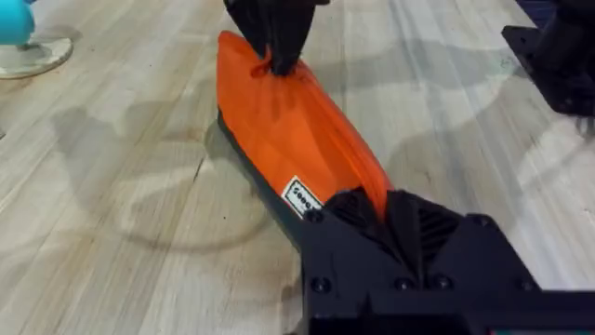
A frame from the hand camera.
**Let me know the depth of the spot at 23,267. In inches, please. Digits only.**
9.3

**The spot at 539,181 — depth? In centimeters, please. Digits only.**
31.9

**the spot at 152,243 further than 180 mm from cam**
Yes

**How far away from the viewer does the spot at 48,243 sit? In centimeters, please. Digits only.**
24.9

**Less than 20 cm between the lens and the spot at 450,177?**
No

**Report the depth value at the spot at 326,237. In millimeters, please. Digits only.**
147

